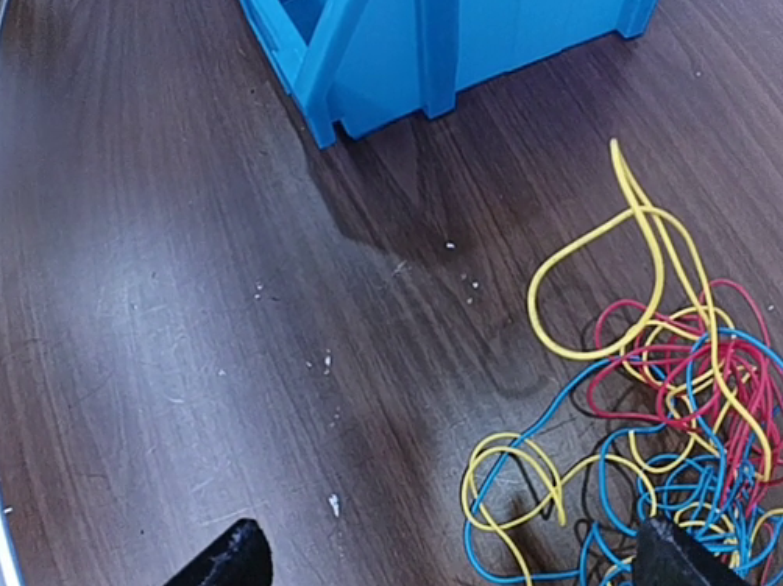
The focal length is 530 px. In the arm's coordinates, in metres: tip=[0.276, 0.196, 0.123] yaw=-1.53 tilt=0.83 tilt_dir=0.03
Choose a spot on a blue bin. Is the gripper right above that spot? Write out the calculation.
Blue bin: at (386, 5)
Spot straight below the gripper: (449, 520)
Error right in the picture ~ -0.023 m
Error up in the picture ~ 0.183 m
Picture right, in the arm's axes = (cos(yaw), sin(yaw)) = (cos(-1.53), sin(-1.53)) = (0.041, -0.999)
Picture up, in the arm's axes = (-sin(yaw), cos(yaw)) = (0.999, 0.041)
Move = error right * picture right + error up * picture up = -0.023 * (0.041, -0.999) + 0.183 * (0.999, 0.041) = (0.182, 0.030) m
New position = tip + move = (0.276, 0.196) + (0.182, 0.030) = (0.458, 0.226) m
Length of the move = sqrt(0.182**2 + 0.030**2) = 0.184 m
Lined up (within 0.02 m)? 0.184 >= 0.02, so no
